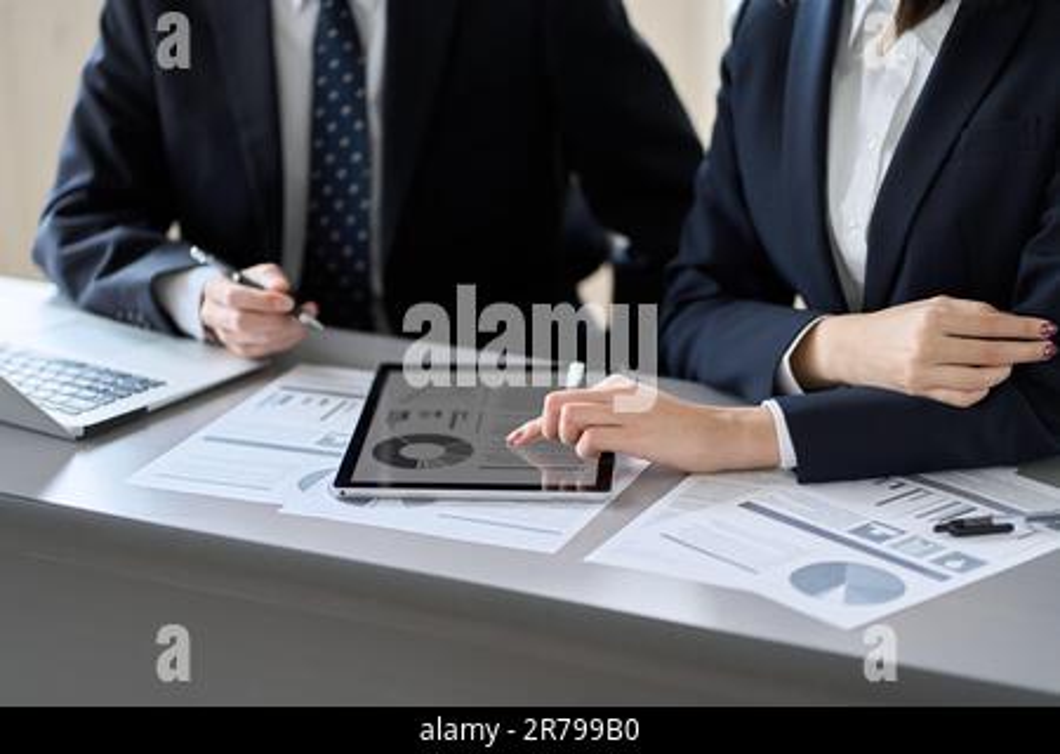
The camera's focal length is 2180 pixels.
Q1. Does the shirt cuff at (785, 364) lie beyond 3 m of the camera?
A1. No.

Q2. how far away is the tablet from the camera in this shot
A2. Approximately 1.74 m.

Q3. which is deeper the spot at pixel (1051, 446) or the black pen at (248, 283)
A3. The black pen at (248, 283).

Q4. How far is the spot at pixel (222, 382) from me, looking through this camera?
A4. Approximately 1.93 m.

Q5. Range to the spot at pixel (81, 642)?
A5. Approximately 1.73 m.

Q6. Need depth of the spot at pixel (804, 538) from the camera.
A6. Approximately 1.58 m.

